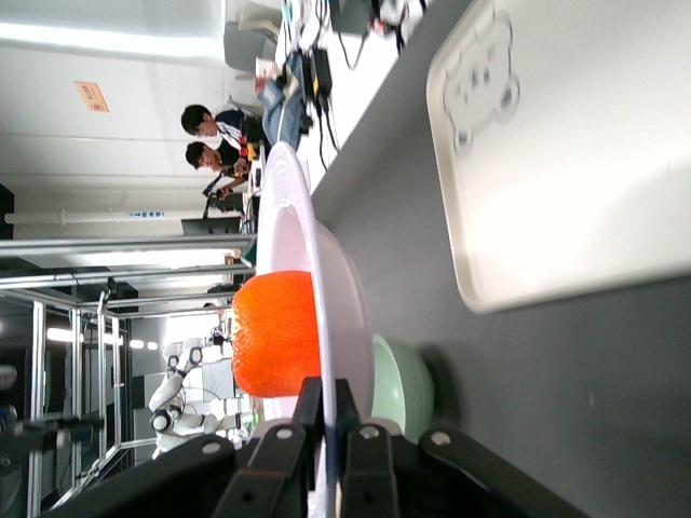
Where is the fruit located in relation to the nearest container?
The fruit is in the pale bowl held near the gripper.
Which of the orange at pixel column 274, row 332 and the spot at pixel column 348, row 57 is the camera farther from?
The spot at pixel column 348, row 57
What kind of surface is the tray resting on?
A flat grey tabletop
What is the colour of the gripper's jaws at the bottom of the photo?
The gripper's jaws are black.
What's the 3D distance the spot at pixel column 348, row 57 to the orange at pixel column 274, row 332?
71.7 cm
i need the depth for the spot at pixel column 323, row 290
14.1 cm
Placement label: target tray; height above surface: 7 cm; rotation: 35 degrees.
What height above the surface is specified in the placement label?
7 cm
